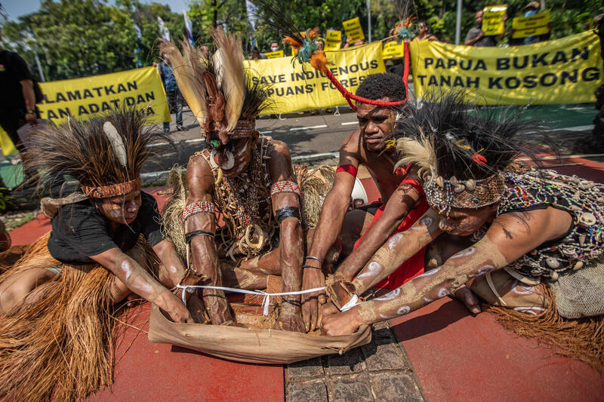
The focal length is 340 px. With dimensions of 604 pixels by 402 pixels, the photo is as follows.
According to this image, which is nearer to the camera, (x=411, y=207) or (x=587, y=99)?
(x=411, y=207)

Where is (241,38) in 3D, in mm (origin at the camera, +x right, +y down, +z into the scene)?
(-381, -1029, 2186)

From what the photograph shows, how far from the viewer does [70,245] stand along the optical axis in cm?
221

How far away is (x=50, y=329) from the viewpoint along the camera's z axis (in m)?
2.08

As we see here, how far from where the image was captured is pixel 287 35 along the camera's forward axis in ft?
7.15

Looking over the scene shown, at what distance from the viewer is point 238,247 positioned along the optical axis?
8.61ft

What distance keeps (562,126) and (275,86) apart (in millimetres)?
6018

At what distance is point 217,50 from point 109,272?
1661 mm

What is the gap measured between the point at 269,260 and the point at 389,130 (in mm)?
1291

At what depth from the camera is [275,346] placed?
1704 millimetres

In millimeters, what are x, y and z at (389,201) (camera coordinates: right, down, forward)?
(600, 0, 2371)

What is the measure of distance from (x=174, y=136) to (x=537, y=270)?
868 cm

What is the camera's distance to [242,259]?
275 centimetres

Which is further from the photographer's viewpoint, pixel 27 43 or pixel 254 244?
pixel 27 43

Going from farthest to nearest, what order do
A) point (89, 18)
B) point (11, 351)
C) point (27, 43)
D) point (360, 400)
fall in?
1. point (89, 18)
2. point (27, 43)
3. point (11, 351)
4. point (360, 400)

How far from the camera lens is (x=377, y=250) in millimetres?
2285

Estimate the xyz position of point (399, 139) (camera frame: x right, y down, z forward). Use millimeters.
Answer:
(522, -329, 1856)

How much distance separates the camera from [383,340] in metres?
2.00

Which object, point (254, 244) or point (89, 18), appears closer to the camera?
point (254, 244)

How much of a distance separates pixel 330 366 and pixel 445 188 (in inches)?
43.9

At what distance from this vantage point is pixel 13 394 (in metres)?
1.79

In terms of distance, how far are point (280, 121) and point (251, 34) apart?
23.8ft

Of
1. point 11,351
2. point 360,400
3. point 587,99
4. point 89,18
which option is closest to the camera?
point 360,400
